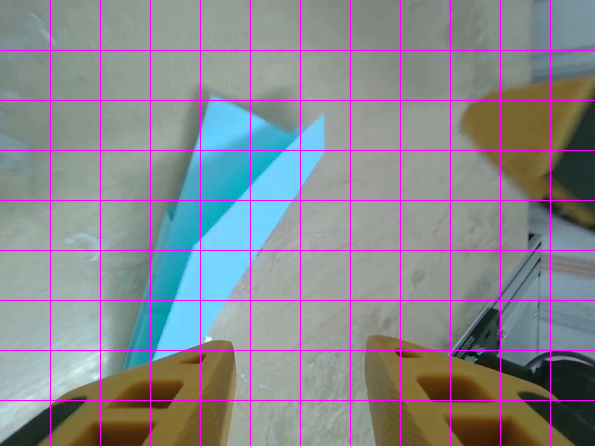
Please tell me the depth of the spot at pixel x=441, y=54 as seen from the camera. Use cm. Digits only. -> 31
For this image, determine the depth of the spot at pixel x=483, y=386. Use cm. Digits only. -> 6
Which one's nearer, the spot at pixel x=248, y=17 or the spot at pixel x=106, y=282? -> spot at pixel x=106, y=282
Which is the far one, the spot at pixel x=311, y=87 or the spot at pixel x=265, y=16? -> spot at pixel x=311, y=87
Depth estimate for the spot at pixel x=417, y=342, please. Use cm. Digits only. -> 35
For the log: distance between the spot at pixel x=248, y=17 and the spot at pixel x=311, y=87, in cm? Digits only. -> 5
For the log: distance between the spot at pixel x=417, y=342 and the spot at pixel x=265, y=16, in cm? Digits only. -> 31
